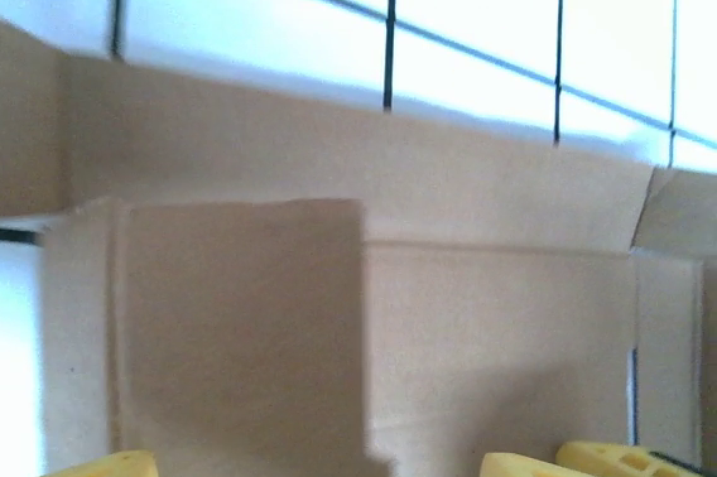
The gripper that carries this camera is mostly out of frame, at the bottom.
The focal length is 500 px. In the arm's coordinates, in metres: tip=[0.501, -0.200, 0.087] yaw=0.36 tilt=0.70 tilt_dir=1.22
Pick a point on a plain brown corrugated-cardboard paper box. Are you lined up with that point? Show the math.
Plain brown corrugated-cardboard paper box: pixel (471, 229)
Where the gripper would land if it went straight down: (202, 411)
Gap right in the picture ≈ 0.115 m
Gap up in the picture ≈ 0.069 m
Picture right, in the arm's axes = (cos(yaw), sin(yaw)) = (cos(0.36), sin(0.36)) = (0.936, 0.352)
Picture up, in the arm's axes = (-sin(yaw), cos(yaw)) = (-0.352, 0.936)
Move = gap right * picture right + gap up * picture up = 0.115 * (0.936, 0.352) + 0.069 * (-0.352, 0.936) = (0.083, 0.105) m
New position = tip + move = (0.501, -0.200) + (0.083, 0.105) = (0.584, -0.095) m
Length of the move = sqrt(0.083^2 + 0.105^2) = 0.134 m
Lined up (within 0.02 m)? 0.134 >= 0.02, so no
